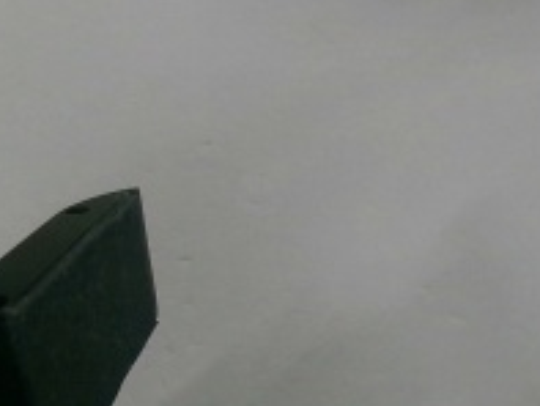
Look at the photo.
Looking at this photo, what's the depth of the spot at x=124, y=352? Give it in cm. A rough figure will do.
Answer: Its depth is about 9cm.
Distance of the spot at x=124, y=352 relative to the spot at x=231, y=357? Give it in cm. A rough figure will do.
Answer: roughly 4cm
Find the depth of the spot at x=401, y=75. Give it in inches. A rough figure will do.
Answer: 7in, roughly.
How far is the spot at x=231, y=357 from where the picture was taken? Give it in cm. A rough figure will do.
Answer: 13cm.
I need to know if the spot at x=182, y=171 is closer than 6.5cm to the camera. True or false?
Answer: False.
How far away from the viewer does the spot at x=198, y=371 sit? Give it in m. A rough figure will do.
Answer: About 0.13m from the camera.
